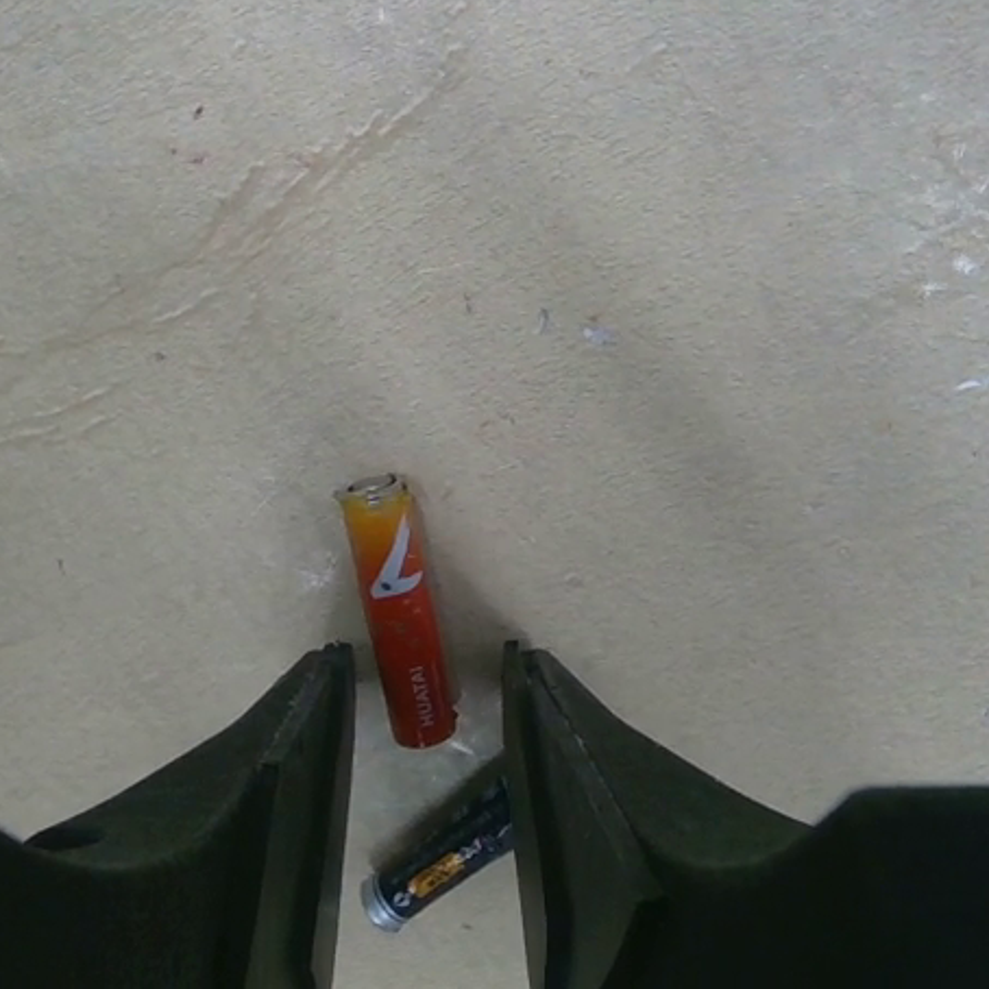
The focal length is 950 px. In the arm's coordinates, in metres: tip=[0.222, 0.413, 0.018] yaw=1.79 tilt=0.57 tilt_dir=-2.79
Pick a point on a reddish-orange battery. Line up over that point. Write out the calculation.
Reddish-orange battery: pixel (399, 608)
Spot straight below the gripper: (428, 646)
Gap right in the image ≈ -0.004 m
Gap up in the image ≈ 0.008 m
Image right, in the arm's axes = (cos(yaw), sin(yaw)) = (cos(1.79), sin(1.79)) = (-0.217, 0.976)
Image up, in the arm's axes = (-sin(yaw), cos(yaw)) = (-0.976, -0.217)
Move = gap right × image right + gap up × image up = -0.004 × (-0.217, 0.976) + 0.008 × (-0.976, -0.217) = (-0.007, -0.006) m
Goal = tip + move = (0.222, 0.413) + (-0.007, -0.006) = (0.215, 0.407) m
Length of the move = √((-0.007)² + (-0.006)²) = 0.009 m
Lined up already (within 0.02 m)? 0.009 < 0.02, so yes
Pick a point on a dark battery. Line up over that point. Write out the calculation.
Dark battery: pixel (441, 859)
Spot straight below the gripper: (428, 646)
Gap right in the image ≈ 0.002 m
Gap up in the image ≈ -0.036 m
Image right, in the arm's axes = (cos(yaw), sin(yaw)) = (cos(1.79), sin(1.79)) = (-0.217, 0.976)
Image up, in the arm's axes = (-sin(yaw), cos(yaw)) = (-0.976, -0.217)
Move = gap right × image right + gap up × image up = 0.002 × (-0.217, 0.976) + (-0.036) × (-0.976, -0.217) = (0.035, 0.010) m
Goal = tip + move = (0.222, 0.413) + (0.035, 0.010) = (0.257, 0.423) m
Length of the move = √(0.035² + 0.010²) = 0.036 m
Lined up already (within 0.02 m)? 0.036 ≥ 0.02, so no
